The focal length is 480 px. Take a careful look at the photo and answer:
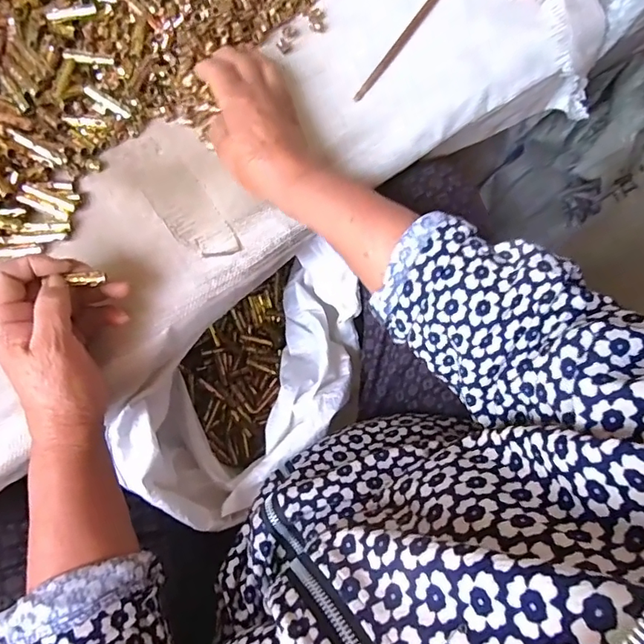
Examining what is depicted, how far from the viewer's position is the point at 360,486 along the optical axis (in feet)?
1.12

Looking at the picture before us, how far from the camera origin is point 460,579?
0.677 feet

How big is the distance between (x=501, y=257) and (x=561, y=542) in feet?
0.59

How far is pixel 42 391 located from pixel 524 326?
306 mm

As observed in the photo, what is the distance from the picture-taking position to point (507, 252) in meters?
0.33

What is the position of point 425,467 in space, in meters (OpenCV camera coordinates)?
(0.065, 0.093, 0.305)

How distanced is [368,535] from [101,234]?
0.30 meters

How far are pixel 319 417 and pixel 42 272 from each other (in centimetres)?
25.7

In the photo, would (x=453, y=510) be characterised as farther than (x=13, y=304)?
No

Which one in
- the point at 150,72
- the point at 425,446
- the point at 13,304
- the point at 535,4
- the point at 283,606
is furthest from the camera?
the point at 535,4

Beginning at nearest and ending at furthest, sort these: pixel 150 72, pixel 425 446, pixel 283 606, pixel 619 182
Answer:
pixel 283 606 → pixel 425 446 → pixel 150 72 → pixel 619 182

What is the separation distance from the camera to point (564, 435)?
0.24 m

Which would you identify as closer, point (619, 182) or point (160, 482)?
point (160, 482)

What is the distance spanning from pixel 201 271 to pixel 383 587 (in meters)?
0.26

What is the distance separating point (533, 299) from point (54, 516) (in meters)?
0.33

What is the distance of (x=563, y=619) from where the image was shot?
174 mm

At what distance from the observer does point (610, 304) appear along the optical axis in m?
0.31

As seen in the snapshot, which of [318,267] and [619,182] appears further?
[619,182]

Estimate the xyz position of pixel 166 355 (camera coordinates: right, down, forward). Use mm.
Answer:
(-128, 28, 383)

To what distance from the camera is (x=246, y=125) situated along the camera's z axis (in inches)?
13.84

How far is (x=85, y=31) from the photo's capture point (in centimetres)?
39.1

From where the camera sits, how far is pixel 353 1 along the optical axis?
0.45m

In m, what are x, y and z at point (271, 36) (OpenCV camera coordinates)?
(-0.047, -0.257, 0.435)
